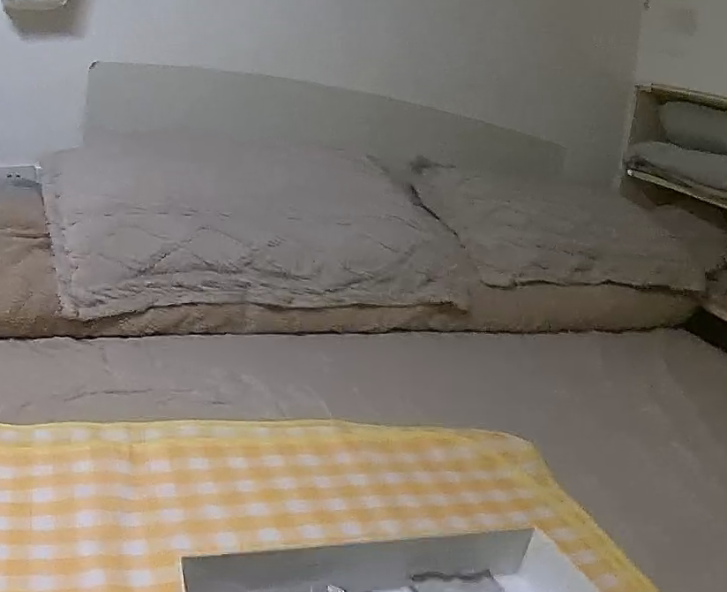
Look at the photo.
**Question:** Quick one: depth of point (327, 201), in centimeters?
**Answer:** Looks like 118.9 centimeters.

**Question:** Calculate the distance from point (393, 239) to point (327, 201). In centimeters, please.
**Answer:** About 13.9 centimeters, straight-line.

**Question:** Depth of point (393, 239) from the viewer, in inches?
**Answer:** I'd say 45.7 inches.

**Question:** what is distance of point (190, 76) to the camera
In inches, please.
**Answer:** I'd say 48.9 inches.

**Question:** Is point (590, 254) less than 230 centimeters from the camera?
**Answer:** Yes

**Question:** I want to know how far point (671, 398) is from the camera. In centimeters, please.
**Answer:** About 108.7 centimeters from the camera.

